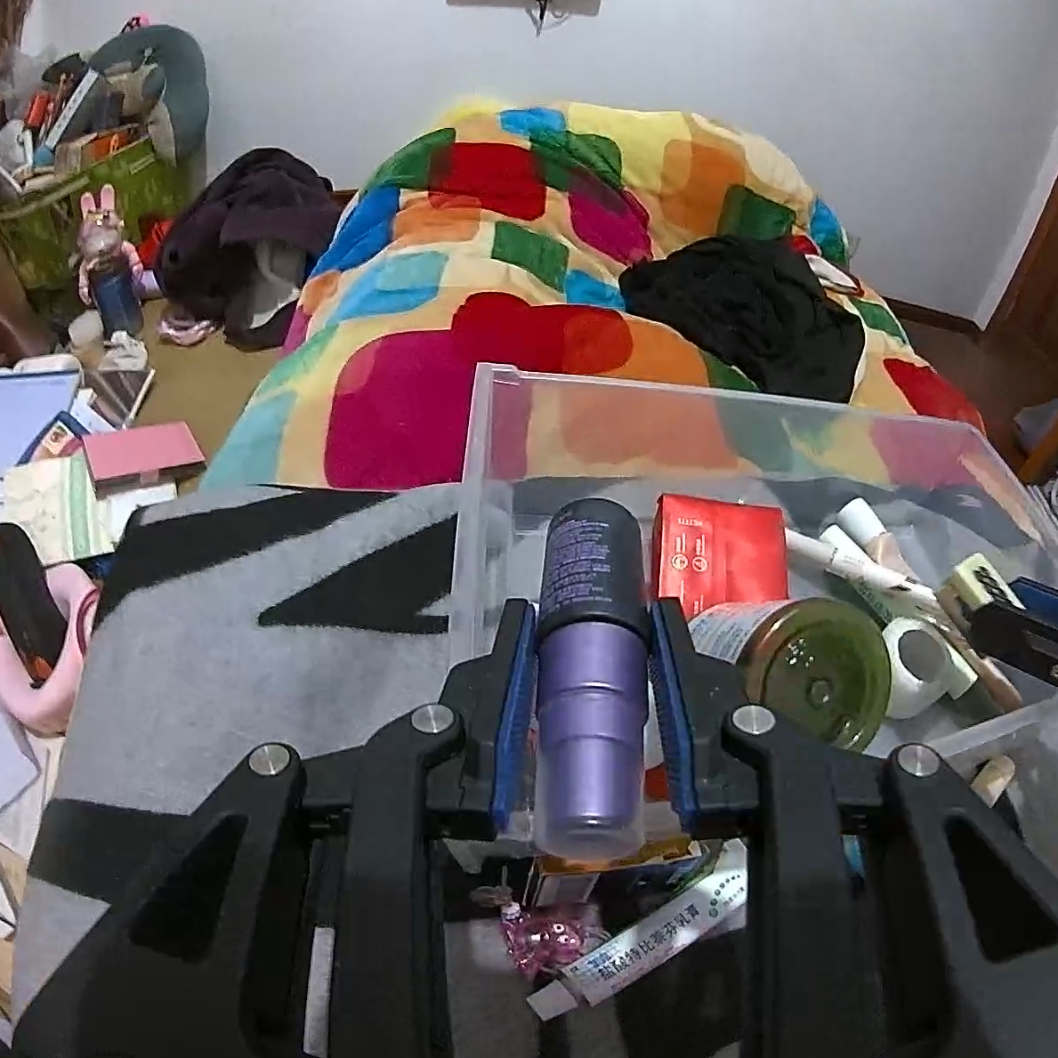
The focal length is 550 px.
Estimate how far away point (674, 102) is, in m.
1.336
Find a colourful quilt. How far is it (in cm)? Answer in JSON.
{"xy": [559, 278], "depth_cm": 62.7}
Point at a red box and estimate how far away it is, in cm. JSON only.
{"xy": [718, 555], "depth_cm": 21.3}
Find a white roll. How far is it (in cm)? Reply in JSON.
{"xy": [916, 664], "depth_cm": 19.2}
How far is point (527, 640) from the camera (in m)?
0.104
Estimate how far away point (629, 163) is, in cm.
71.1
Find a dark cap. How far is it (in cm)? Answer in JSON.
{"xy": [594, 567], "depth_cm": 11.9}
